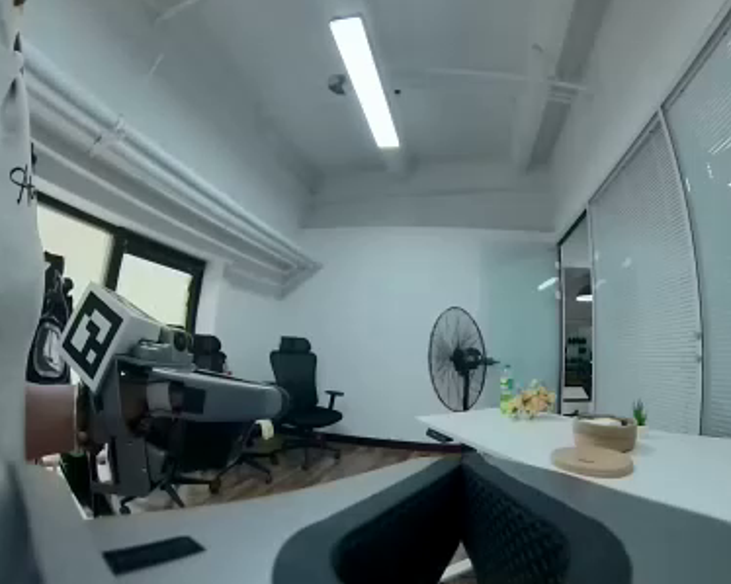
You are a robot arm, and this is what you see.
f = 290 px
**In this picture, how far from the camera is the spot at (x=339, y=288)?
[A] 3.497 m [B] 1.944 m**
[A] 3.497 m

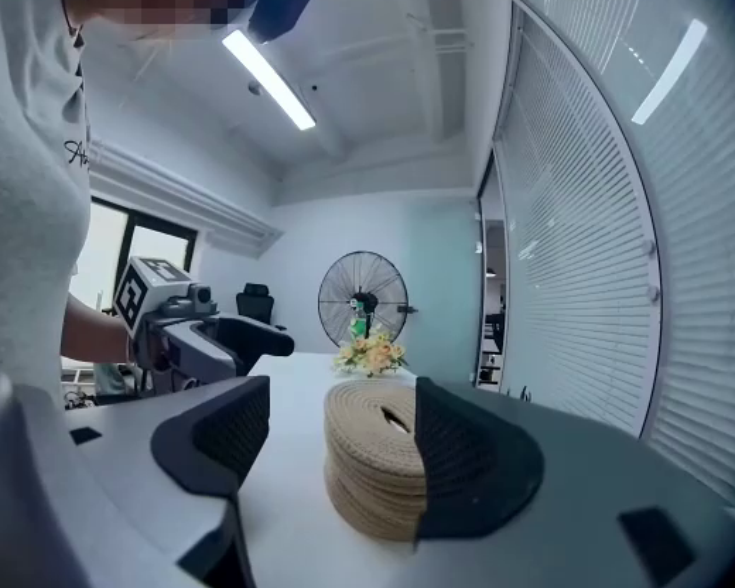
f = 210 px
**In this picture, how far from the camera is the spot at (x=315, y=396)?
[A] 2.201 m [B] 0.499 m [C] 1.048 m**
[B] 0.499 m

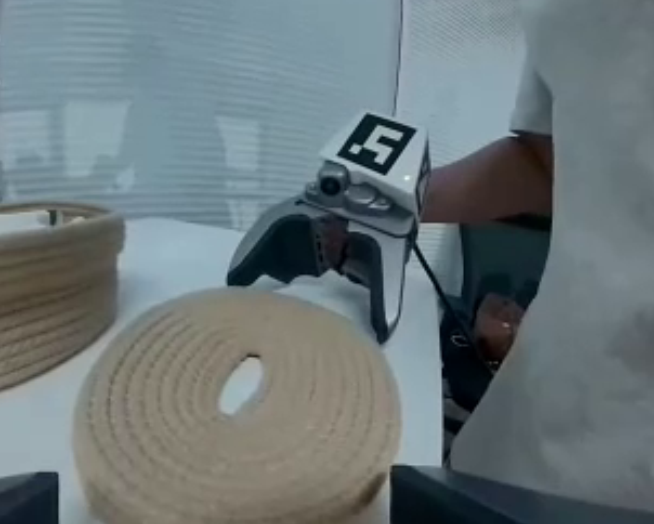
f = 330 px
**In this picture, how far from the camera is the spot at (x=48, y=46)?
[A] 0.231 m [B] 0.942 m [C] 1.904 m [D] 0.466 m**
[D] 0.466 m

